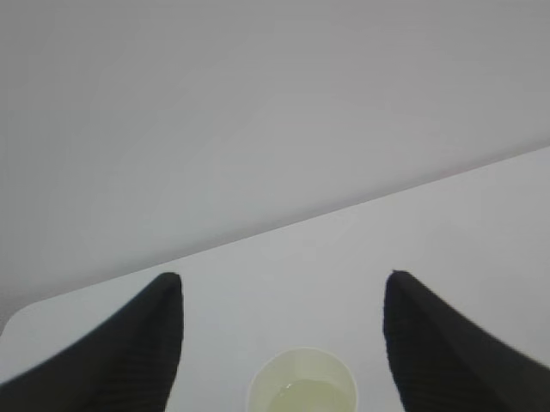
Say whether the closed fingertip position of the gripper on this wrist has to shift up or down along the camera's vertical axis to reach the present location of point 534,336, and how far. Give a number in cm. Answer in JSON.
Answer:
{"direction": "down", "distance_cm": 9.4}

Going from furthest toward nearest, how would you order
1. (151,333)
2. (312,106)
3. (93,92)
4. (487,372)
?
(312,106) → (93,92) → (151,333) → (487,372)

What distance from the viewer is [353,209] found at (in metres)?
0.593

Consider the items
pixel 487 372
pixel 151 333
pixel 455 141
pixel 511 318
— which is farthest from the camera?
pixel 455 141

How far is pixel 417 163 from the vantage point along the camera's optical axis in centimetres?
61.2

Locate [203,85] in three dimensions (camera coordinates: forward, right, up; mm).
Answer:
(464, -79, 117)

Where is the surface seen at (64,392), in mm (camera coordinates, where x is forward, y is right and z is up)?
(65, -32, -31)

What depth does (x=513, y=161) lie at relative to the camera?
2.024ft

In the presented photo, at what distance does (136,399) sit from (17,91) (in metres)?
0.431

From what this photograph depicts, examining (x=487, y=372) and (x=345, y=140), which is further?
(x=345, y=140)

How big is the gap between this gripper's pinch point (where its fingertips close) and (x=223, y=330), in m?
0.352

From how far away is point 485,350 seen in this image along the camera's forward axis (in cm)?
7.9

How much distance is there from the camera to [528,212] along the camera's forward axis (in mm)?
515

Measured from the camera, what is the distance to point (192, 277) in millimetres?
535

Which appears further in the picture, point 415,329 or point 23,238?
point 23,238

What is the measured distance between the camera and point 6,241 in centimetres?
51.8

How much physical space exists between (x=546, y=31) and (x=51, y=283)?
28.40 inches

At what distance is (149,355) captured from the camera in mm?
94

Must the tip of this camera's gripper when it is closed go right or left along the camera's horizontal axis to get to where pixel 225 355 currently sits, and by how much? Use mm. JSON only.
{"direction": "left", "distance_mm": 51}

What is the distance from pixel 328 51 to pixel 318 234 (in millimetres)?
230

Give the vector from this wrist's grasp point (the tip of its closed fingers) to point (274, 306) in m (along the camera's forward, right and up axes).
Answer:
(0.342, -0.003, -0.094)

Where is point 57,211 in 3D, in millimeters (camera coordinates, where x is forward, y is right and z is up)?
(511, -261, -23)

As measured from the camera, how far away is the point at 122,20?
40.9 centimetres

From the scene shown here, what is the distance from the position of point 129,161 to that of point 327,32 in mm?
269

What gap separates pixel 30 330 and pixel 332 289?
0.366 m

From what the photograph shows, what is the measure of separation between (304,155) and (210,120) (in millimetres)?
134

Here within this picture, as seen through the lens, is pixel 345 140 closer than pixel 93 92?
No
